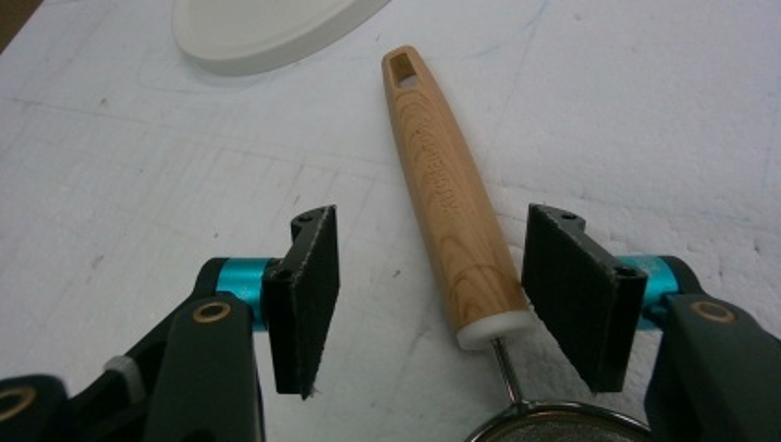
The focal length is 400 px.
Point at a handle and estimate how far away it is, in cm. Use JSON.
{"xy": [487, 306], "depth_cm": 10.5}
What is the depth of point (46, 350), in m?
0.200
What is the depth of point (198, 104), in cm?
23.5
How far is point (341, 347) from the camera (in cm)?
13.4
